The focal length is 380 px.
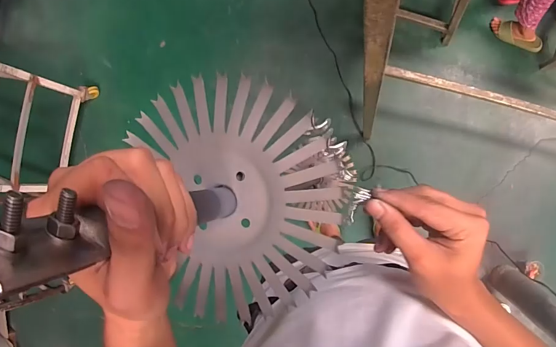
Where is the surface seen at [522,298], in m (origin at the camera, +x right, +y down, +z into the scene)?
(0.758, 0.428, 0.980)

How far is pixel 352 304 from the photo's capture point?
1.115 feet

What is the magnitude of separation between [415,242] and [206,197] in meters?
0.178

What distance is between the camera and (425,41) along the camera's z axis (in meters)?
1.411

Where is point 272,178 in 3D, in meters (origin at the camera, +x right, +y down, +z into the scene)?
(-0.005, 0.004, 0.309)

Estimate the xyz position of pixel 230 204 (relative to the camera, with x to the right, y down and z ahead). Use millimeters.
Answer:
(-40, 26, 318)

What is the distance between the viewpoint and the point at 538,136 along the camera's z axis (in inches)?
54.00

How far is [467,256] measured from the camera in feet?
0.925

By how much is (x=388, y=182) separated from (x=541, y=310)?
762mm

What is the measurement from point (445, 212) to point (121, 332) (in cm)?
26.2

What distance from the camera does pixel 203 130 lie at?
0.318 m

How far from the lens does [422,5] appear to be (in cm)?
137.9

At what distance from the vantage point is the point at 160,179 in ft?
0.587

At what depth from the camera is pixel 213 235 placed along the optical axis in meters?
0.320

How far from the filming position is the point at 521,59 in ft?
4.453

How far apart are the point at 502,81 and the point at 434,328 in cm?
151.6
